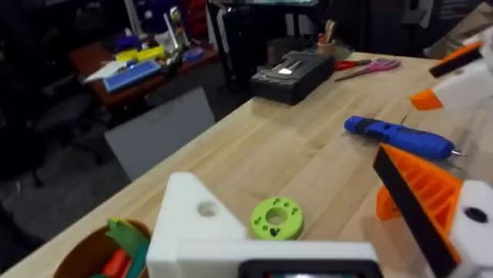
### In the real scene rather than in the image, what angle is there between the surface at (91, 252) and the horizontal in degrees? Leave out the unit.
81

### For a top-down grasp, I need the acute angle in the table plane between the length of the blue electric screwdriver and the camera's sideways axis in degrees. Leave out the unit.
49

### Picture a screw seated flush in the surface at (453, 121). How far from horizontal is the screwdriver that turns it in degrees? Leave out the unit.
90

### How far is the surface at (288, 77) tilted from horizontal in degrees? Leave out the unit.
1

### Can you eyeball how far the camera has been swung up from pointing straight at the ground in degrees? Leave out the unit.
55

